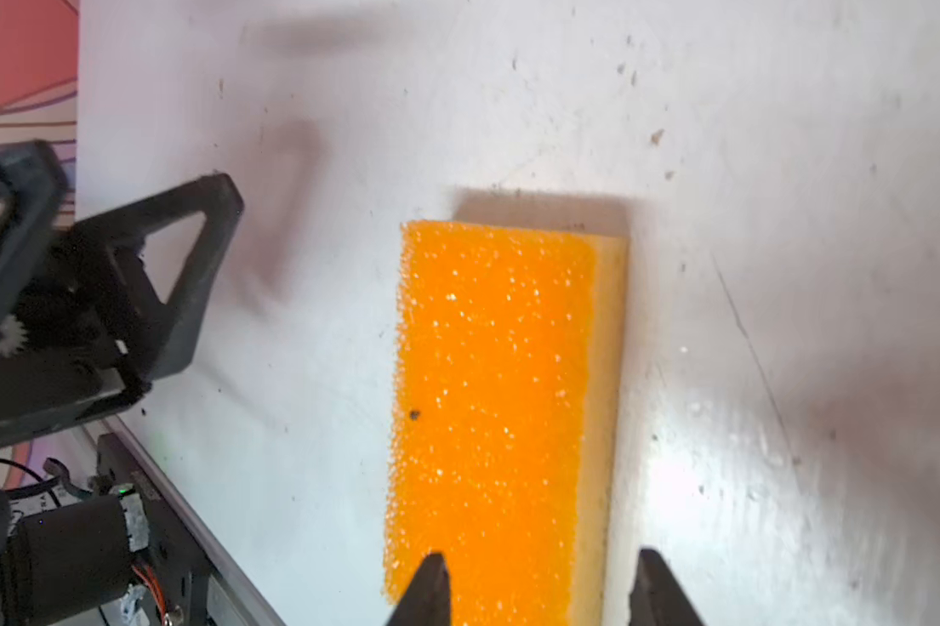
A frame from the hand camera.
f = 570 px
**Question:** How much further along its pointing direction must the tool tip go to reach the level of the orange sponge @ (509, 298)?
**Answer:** 0.066 metres.

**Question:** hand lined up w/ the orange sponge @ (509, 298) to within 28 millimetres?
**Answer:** Yes.

